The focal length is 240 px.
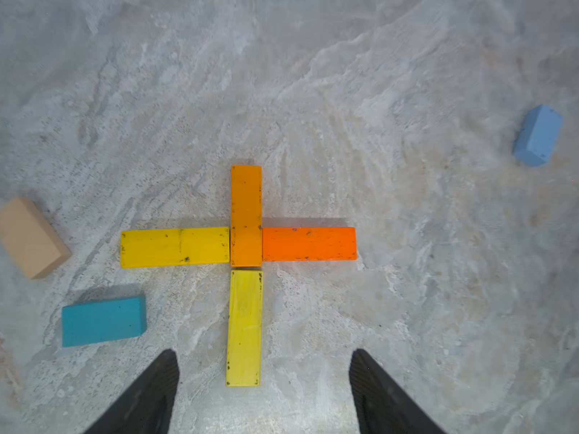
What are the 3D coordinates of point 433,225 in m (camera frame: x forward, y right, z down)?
(0.269, 0.148, 0.009)

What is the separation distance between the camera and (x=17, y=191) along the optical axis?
18.7cm

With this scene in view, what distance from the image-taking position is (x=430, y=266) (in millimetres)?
263

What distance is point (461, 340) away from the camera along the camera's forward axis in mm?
259

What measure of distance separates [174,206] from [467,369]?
1.050 feet

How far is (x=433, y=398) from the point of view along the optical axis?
24.5 centimetres

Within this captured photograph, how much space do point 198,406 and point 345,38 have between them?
14.59 inches

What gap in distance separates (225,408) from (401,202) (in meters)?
0.25

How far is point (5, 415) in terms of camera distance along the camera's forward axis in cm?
16.7

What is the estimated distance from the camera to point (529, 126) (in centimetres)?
30.1

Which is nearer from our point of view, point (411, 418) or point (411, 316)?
point (411, 418)

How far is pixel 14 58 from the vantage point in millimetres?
200

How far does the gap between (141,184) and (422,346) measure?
30.3 centimetres

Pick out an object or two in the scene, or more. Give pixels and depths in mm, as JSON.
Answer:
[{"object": "amber block", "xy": [245, 215], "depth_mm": 213}, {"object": "bare wood block", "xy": [28, 237], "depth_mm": 174}, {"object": "orange block", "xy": [309, 243], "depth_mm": 223}, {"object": "yellow stem block", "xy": [243, 326], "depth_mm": 202}]

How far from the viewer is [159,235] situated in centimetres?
19.5

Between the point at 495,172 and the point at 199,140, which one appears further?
the point at 495,172

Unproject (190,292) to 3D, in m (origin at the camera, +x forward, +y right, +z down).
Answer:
(0.208, -0.089, 0.063)
